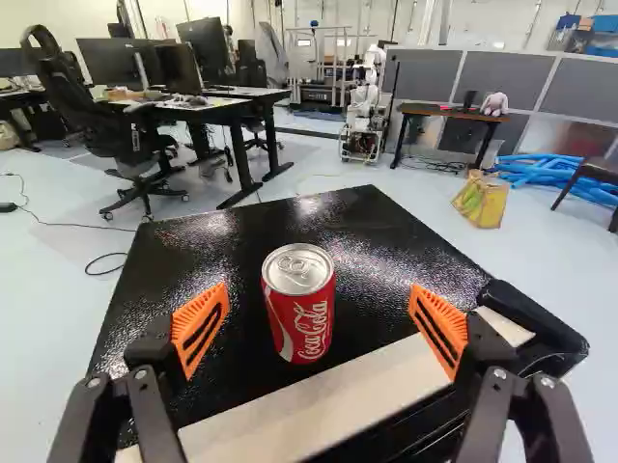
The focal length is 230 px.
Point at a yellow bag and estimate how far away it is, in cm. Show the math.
Position in the image: (479, 202)
Endpoints: (461, 191), (503, 210)
Size in the image = √((503 − 461)² + (210 − 191)²) = 46 px
Actual size ≈ 38.6 cm
Distance from the camera = focal length × actual size ÷ size in the image = 230 × 38.6 ÷ 46 = 193.0 cm
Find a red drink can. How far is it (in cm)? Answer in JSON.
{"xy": [299, 269], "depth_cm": 17.6}
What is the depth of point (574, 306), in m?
1.247
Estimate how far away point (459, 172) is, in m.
2.788
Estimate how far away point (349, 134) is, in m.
2.822
